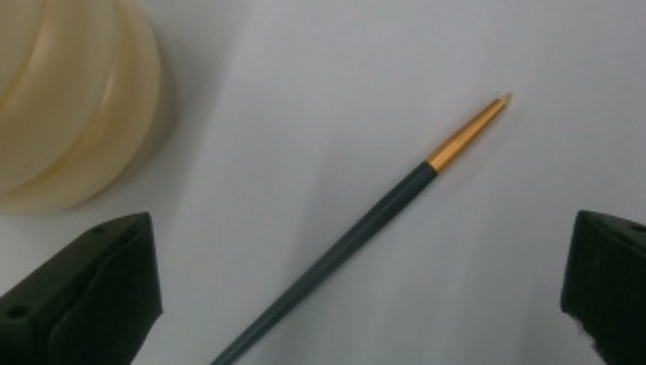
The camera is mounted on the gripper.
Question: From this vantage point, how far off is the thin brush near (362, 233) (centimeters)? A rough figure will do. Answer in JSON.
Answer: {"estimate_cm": 17}

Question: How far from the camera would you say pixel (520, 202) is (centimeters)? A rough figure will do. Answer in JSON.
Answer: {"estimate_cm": 16}

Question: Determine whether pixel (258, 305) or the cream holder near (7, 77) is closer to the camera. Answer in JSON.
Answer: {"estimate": "cream holder near (7, 77)"}

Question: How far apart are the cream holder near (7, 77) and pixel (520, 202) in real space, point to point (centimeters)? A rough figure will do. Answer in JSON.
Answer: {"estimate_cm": 16}

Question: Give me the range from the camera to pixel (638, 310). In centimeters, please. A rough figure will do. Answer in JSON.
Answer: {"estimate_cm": 7}

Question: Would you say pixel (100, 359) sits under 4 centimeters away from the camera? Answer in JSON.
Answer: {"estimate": false}

